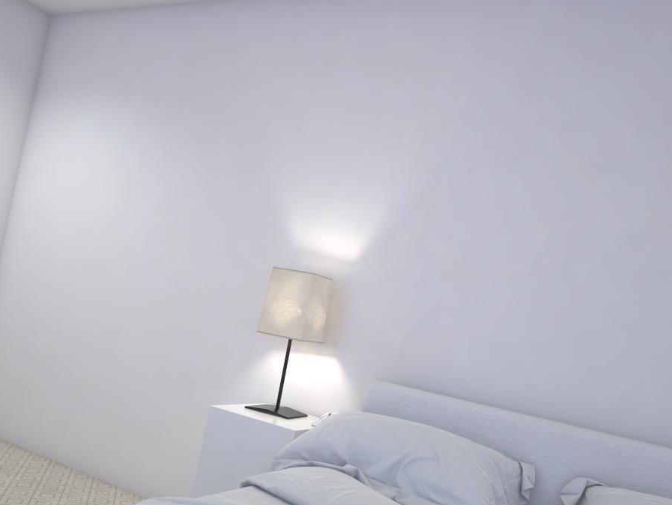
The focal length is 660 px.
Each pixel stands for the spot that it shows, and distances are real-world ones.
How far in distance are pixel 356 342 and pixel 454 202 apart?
2.28ft

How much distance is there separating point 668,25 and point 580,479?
5.24 feet

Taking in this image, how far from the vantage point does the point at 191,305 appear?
3.20 metres

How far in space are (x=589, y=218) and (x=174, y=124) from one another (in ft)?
6.92

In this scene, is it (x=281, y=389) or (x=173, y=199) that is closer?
(x=281, y=389)

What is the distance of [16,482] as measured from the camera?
3.01m

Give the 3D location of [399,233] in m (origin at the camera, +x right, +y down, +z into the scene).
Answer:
(0.26, -0.08, 2.75)

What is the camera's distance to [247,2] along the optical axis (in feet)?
11.0

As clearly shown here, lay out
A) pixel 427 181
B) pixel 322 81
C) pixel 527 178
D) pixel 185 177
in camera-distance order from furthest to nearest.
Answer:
1. pixel 185 177
2. pixel 322 81
3. pixel 427 181
4. pixel 527 178

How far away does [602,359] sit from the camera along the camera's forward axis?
2293mm

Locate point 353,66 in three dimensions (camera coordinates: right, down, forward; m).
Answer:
(0.08, -0.82, 3.00)

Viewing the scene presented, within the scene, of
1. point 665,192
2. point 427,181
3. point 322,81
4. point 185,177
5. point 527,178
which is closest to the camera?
point 665,192

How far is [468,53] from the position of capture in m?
2.75

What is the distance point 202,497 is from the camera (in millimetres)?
1660

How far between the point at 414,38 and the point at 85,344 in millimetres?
2262

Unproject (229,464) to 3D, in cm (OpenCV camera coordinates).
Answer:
(-40, 79, 245)

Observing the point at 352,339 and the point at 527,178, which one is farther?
the point at 352,339

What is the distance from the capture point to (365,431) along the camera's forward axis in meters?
2.15

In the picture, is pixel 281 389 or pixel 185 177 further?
pixel 185 177

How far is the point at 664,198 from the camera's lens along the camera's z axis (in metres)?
2.30

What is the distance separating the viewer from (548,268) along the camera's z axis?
244 centimetres

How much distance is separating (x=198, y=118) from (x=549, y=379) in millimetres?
2108

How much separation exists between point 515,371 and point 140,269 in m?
1.96
